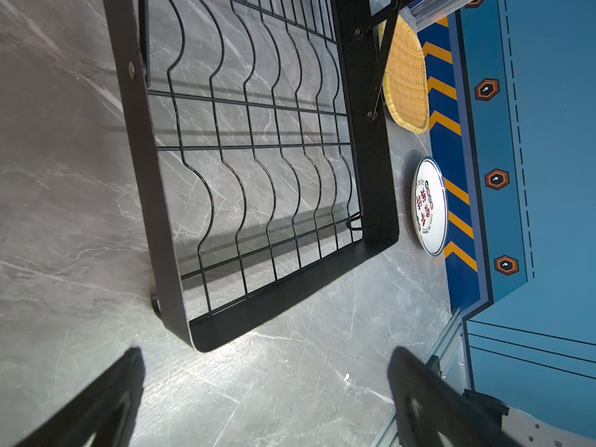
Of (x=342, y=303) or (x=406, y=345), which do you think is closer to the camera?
(x=342, y=303)

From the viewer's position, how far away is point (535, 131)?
59.8cm

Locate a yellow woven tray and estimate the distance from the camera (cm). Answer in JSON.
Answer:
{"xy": [406, 76], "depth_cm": 54.4}

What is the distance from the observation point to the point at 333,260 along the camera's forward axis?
319 millimetres

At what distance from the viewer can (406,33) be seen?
0.526 metres

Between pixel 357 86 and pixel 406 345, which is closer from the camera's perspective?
pixel 357 86

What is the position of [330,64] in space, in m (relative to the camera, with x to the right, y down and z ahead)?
(0.044, -0.209, 0.356)

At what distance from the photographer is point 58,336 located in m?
0.142

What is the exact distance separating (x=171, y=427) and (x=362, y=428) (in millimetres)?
306

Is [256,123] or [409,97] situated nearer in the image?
[256,123]

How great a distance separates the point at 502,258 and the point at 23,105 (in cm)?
86.6

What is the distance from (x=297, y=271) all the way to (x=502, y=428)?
0.406 meters

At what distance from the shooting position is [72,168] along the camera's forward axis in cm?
14.9

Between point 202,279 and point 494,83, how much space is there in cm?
75.8

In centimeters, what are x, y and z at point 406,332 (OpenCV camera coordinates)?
(20.3, 19.5, 50.7)

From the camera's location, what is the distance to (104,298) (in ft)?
0.524

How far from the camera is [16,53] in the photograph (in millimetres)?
130

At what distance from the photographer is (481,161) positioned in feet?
2.185
